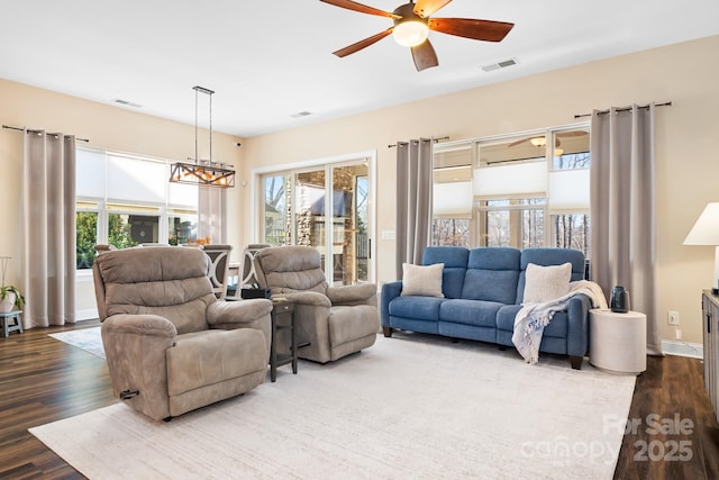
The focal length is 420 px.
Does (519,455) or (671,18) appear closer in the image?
(519,455)

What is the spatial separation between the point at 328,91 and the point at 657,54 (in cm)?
360

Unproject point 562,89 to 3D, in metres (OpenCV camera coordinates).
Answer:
(2.26, -1.68, 4.71)

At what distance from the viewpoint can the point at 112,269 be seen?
285 cm

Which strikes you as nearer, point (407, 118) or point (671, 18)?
point (671, 18)

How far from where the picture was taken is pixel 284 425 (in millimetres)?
2457

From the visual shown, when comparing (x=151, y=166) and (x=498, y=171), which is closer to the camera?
(x=498, y=171)

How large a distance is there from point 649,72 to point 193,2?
14.2 ft

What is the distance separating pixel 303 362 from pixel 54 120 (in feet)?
15.6

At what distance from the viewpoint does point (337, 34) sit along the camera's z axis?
3969 millimetres

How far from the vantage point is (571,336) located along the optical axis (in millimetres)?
3574

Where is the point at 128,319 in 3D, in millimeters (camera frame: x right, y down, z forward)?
(-1355, 468, 2482)

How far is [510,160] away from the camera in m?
5.12

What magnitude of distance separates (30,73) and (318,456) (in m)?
5.48

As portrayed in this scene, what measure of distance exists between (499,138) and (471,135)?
351mm

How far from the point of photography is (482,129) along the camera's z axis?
207 inches

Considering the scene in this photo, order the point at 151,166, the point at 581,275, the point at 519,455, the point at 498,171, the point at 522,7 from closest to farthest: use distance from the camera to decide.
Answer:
the point at 519,455 → the point at 522,7 → the point at 581,275 → the point at 498,171 → the point at 151,166

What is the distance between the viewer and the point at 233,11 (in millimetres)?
3559

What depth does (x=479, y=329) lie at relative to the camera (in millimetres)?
4086

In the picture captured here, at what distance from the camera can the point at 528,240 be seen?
16.5 ft

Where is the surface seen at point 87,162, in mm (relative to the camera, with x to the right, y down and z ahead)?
(-3843, -1094, 5965)

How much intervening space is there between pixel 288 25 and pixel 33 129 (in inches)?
149

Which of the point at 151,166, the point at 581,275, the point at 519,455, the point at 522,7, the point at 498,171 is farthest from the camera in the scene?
the point at 151,166
